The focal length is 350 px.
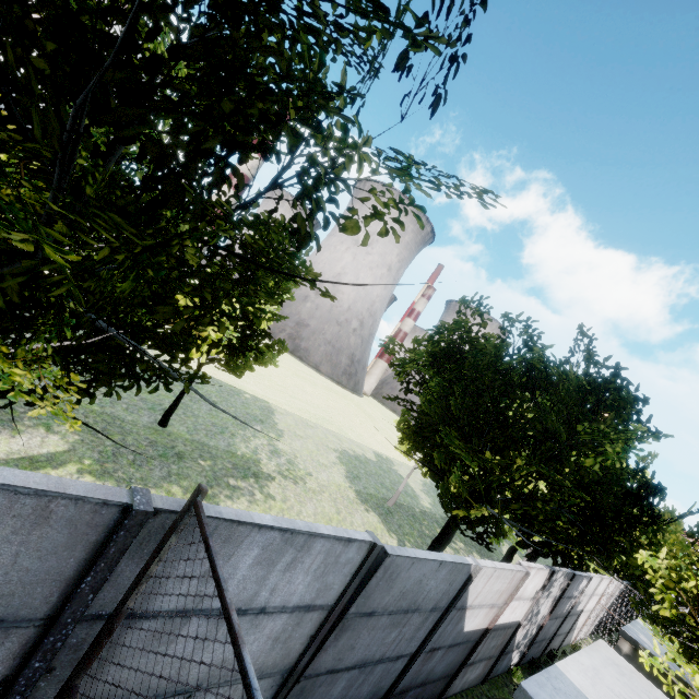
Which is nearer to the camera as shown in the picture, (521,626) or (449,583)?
(449,583)

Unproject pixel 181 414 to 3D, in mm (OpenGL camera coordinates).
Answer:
(-6652, -2578, -13867)

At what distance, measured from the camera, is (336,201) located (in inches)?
197

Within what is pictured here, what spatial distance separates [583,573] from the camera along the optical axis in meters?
12.9

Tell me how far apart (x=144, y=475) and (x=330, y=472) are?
35.9 ft

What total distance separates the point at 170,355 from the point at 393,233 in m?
2.93

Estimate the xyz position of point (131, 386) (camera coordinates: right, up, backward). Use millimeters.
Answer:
(-2449, -411, -3928)

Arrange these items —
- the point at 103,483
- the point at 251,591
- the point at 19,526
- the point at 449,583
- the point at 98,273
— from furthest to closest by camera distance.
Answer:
the point at 103,483, the point at 449,583, the point at 251,591, the point at 98,273, the point at 19,526

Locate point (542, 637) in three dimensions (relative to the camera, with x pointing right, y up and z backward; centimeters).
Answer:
(684, -1022, -1241)

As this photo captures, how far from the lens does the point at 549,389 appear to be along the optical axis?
10.9 meters

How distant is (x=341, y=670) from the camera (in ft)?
15.6

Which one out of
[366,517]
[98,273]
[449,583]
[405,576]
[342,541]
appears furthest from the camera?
[366,517]

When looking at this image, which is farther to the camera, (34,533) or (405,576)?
(405,576)

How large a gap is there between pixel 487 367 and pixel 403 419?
1080cm

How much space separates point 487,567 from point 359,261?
7712 centimetres

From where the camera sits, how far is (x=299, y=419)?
82.6 ft

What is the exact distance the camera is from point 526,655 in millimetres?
12055

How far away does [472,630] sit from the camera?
7.35 metres

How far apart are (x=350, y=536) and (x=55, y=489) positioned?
2885 mm

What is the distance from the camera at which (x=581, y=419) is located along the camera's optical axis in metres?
9.90

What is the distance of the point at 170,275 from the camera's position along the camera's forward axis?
477 cm

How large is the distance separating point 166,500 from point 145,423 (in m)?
10.5

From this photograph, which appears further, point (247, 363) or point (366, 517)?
point (366, 517)
